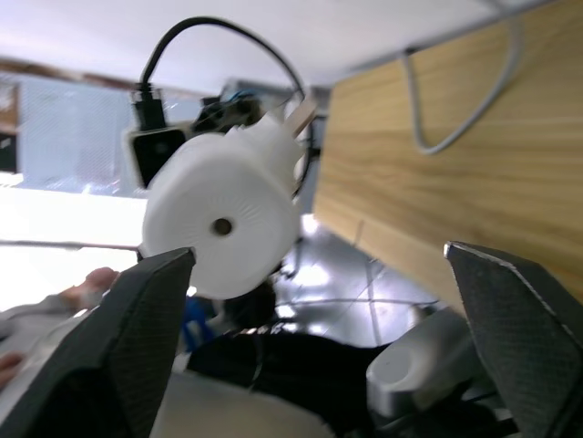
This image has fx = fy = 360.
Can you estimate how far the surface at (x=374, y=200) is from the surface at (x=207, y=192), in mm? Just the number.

447

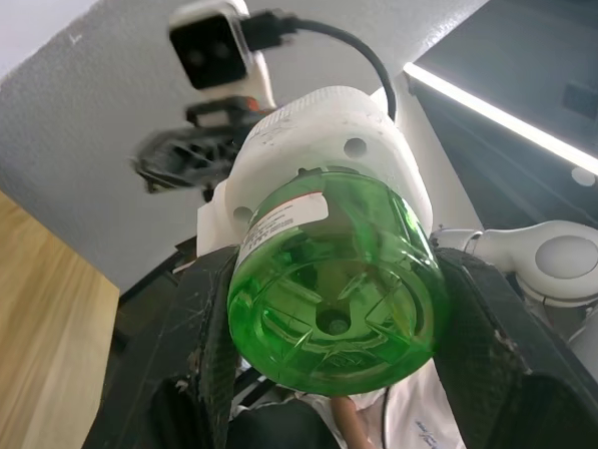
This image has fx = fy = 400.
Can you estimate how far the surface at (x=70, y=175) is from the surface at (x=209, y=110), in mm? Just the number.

504

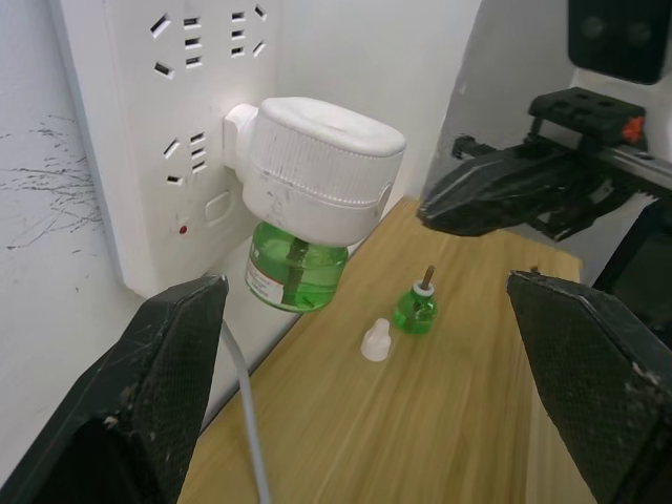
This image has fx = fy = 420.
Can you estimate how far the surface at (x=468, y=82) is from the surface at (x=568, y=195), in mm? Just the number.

597

